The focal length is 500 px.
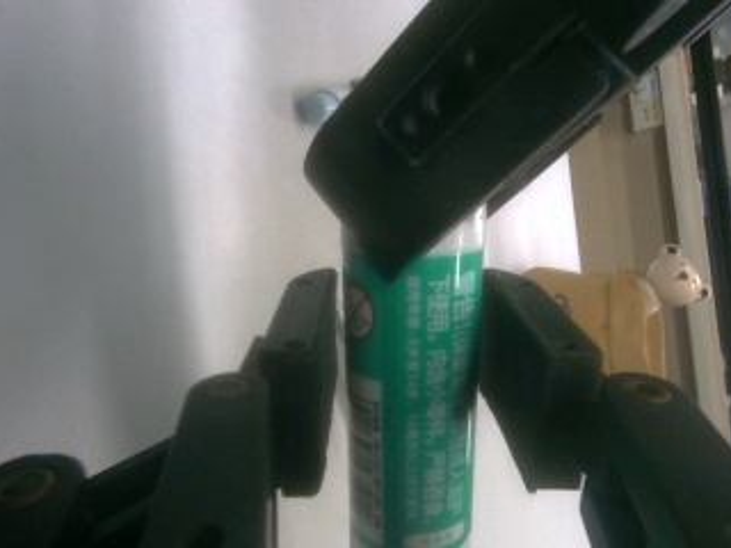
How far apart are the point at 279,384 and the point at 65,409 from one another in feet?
0.196

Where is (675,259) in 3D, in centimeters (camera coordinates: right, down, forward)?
(16.8, -0.8, 26.9)

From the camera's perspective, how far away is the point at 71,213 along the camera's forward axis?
0.350ft

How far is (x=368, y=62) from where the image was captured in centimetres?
21.2

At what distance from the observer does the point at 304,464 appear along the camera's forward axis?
0.074 meters

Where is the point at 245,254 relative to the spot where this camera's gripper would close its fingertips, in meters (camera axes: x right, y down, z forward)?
(-0.043, -0.012, 0.033)

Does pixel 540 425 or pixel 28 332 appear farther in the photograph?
pixel 28 332

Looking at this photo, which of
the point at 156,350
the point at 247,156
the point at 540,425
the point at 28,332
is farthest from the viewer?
the point at 247,156

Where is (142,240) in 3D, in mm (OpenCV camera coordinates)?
(-54, -8, 120)

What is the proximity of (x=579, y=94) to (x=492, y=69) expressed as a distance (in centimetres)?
1.1

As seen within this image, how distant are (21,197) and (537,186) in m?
0.372

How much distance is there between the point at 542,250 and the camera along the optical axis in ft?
1.286

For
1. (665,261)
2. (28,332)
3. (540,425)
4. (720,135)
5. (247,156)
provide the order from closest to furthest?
(540,425) → (28,332) → (247,156) → (665,261) → (720,135)

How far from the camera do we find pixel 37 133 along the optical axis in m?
0.103

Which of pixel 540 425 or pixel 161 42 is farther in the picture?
pixel 161 42

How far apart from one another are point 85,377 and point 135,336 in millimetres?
14

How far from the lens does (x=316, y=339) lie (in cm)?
7.5

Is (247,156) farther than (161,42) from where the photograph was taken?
Yes

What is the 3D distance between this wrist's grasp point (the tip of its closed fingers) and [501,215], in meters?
0.230

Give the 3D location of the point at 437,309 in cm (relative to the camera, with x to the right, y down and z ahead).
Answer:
(1.1, 0.5, 7.7)

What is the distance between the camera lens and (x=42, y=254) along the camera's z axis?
0.101 meters

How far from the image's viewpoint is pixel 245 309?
0.143 meters

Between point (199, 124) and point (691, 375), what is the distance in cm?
167.3

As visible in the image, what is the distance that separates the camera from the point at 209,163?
0.138 meters

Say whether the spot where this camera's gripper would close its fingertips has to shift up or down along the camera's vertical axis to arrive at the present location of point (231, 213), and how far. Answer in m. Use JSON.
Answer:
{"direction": "up", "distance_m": 0.024}

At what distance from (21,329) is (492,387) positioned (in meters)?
0.091

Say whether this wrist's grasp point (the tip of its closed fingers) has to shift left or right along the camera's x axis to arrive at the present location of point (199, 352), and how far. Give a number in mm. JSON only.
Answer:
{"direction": "left", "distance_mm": 51}
